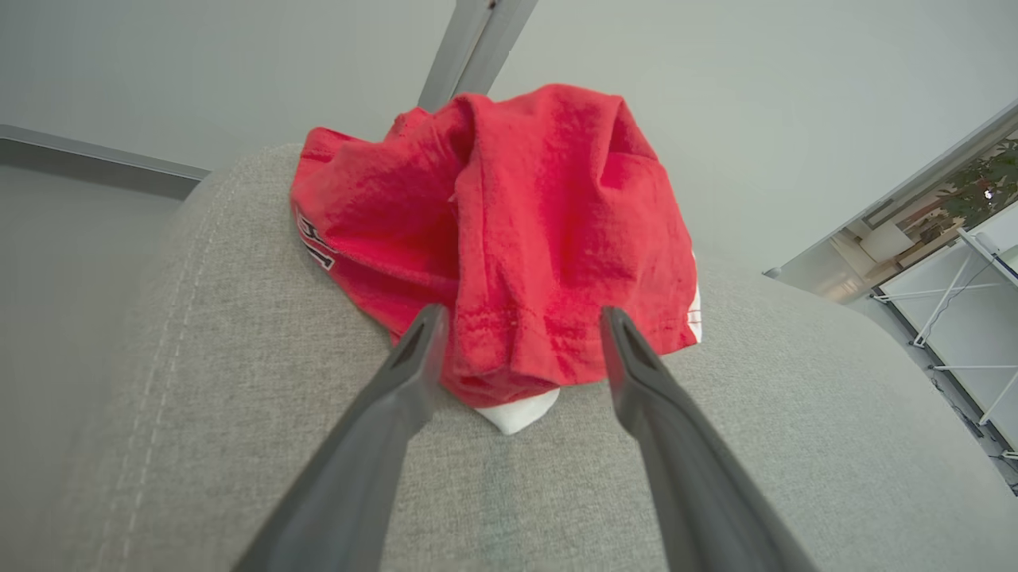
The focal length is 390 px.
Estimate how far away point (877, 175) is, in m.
0.807
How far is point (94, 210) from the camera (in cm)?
46.4
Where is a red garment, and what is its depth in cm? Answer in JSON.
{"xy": [499, 215], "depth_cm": 12.3}
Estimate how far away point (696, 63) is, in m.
0.535
